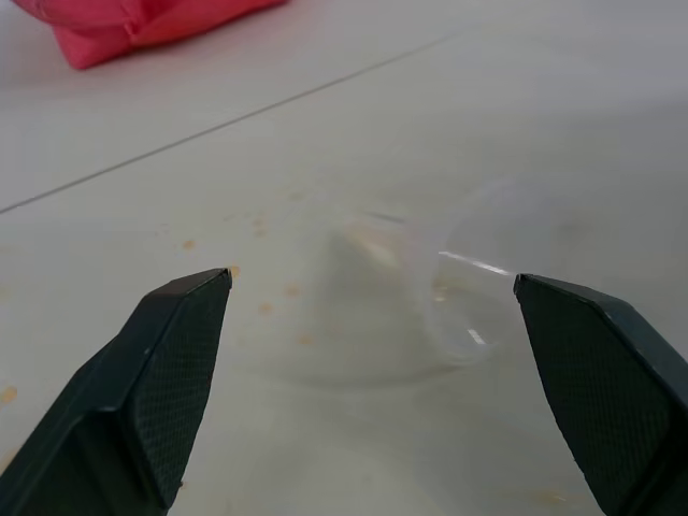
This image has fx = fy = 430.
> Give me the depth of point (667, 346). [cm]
around 6.4 centimetres
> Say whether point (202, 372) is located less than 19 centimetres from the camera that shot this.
yep
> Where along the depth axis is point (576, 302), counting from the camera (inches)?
around 3.1 inches
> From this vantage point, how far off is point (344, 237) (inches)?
around 8.6 inches
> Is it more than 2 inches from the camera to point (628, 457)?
yep
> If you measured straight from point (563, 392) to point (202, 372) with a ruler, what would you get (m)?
around 0.070 metres
